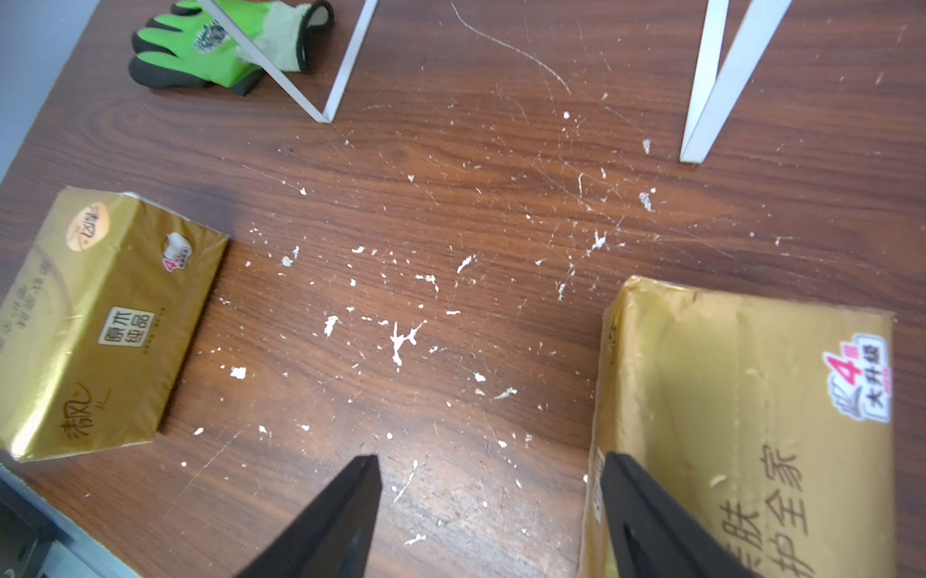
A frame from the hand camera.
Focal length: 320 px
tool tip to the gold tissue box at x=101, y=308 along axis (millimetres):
120
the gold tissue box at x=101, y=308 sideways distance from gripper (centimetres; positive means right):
-25.2
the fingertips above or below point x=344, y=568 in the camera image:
above
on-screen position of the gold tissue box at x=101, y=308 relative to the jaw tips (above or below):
above
